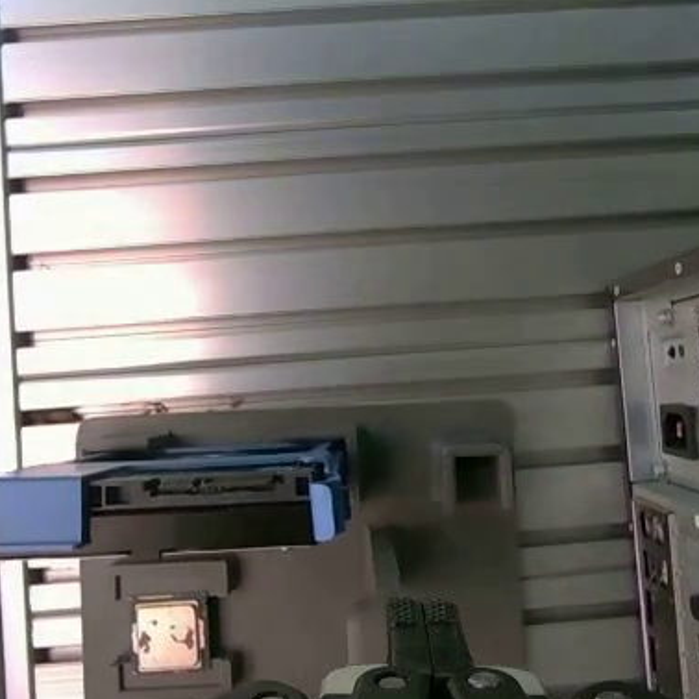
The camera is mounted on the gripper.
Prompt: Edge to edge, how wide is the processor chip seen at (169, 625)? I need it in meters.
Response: approximately 0.033 m

